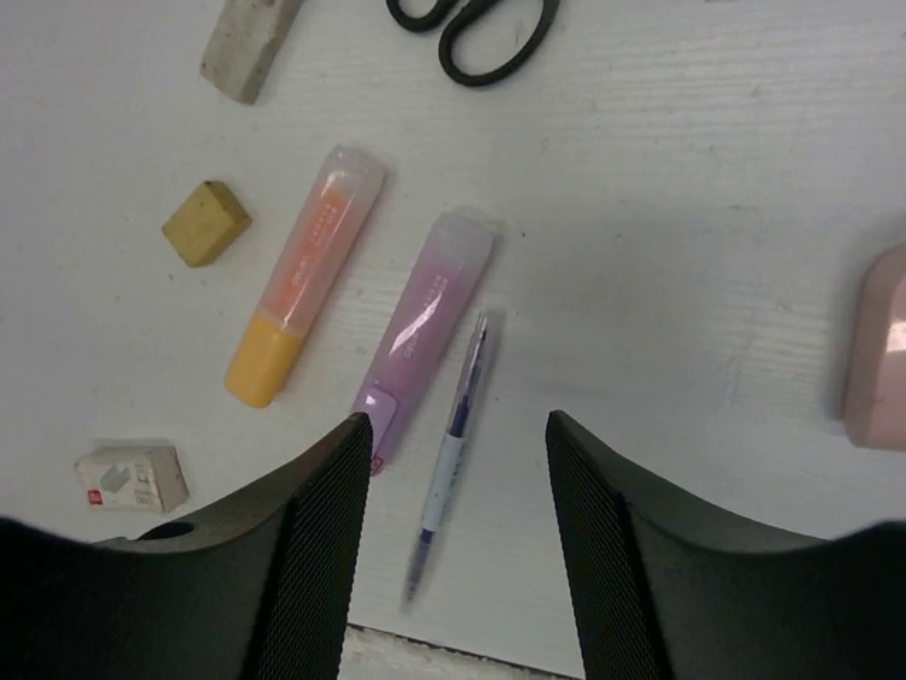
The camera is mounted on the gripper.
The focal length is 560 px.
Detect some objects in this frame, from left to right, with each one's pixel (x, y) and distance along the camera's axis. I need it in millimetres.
- white eraser: [119, 476]; 281 mm
- yellow block: [211, 218]; 227 mm
- gray block: [244, 43]; 205 mm
- yellow block: [266, 353]; 232 mm
- pink plastic object: [348, 183]; 211 mm
- pink plastic object: [450, 264]; 209 mm
- blue and white pen: [474, 371]; 223 mm

